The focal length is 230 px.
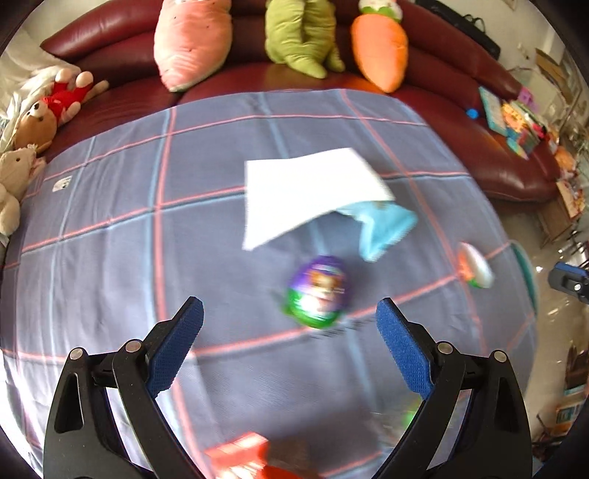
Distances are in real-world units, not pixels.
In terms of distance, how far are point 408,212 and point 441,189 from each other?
0.567ft

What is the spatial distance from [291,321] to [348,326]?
54 mm

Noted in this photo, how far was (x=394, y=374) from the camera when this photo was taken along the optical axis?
17.3 centimetres

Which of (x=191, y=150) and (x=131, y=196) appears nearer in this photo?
(x=131, y=196)

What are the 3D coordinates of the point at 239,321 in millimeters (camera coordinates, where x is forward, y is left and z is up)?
(187, 42, -72)

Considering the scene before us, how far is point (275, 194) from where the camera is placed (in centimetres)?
23.7

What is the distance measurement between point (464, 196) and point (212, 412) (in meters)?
0.47

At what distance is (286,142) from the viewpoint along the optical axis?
302mm

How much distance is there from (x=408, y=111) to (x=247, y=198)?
0.46 metres

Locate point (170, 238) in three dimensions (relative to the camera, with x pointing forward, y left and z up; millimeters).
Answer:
(216, 124, 2)

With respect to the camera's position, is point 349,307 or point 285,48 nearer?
point 349,307

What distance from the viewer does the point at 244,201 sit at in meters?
0.25

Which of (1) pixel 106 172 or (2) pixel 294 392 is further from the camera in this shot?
(1) pixel 106 172

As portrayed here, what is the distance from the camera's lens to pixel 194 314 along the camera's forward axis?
0.10 metres

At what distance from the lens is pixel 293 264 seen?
21.7 cm

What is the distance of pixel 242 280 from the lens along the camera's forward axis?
0.20m

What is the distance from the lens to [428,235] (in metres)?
0.25

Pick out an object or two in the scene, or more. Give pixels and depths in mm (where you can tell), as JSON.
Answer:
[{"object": "blurred egg-shaped pack", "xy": [318, 290], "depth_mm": 184}, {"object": "blue wrapper", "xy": [383, 228], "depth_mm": 195}, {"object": "red packet", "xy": [239, 457]}]
